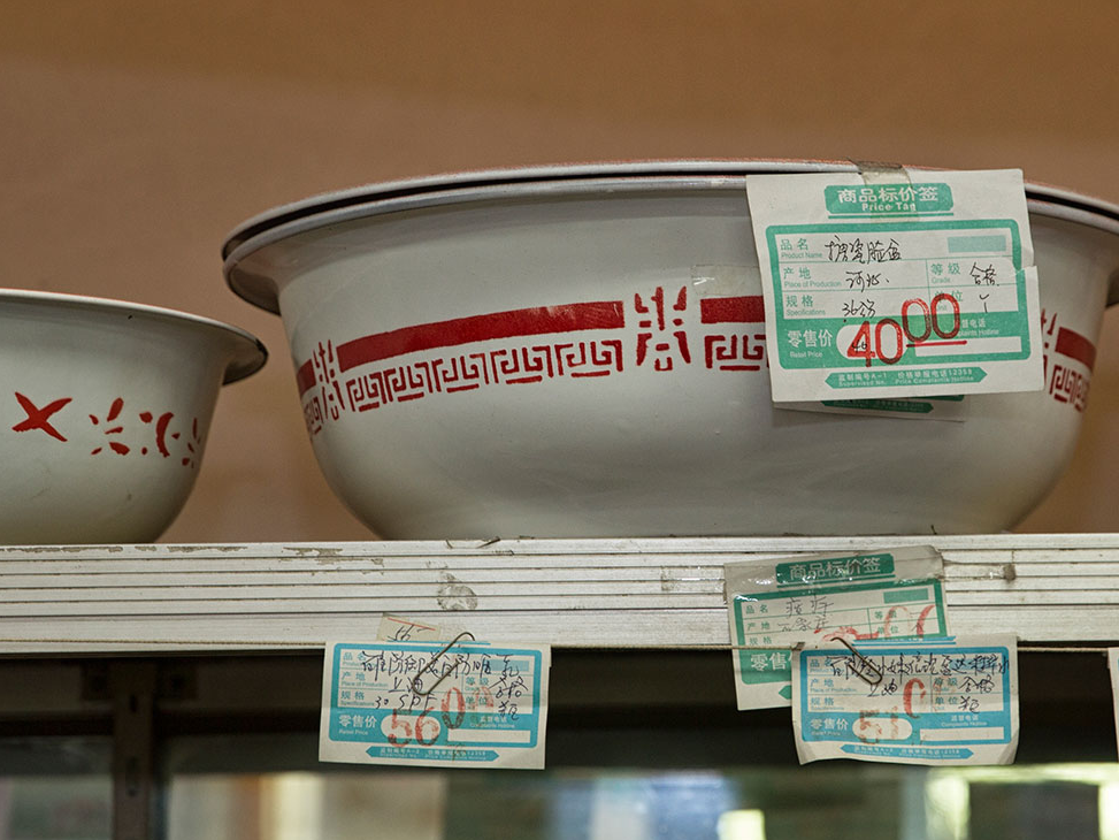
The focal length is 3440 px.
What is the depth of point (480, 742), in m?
1.338
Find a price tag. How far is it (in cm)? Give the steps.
Location: (896, 284)
Opposite edges: (761, 266), (1040, 300)
Apparent span = sqrt((1040 - 761)^2 + (300 - 266)^2) = 281 px
True span ≈ 10.9 cm
Distance from the camera = focal length * true span / apparent span = 3440 * 10.9 / 281 = 133.4 cm
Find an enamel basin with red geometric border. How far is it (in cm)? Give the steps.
Location: (634, 360)
Opposite edges: (231, 282), (1087, 395)
Apparent span = sqrt((1087 - 231)^2 + (395 - 282)^2) = 863 px
True span ≈ 34.3 cm
Distance from the camera = focal length * true span / apparent span = 3440 * 34.3 / 863 = 136.7 cm
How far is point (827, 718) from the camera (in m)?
1.337
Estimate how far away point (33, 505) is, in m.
1.421
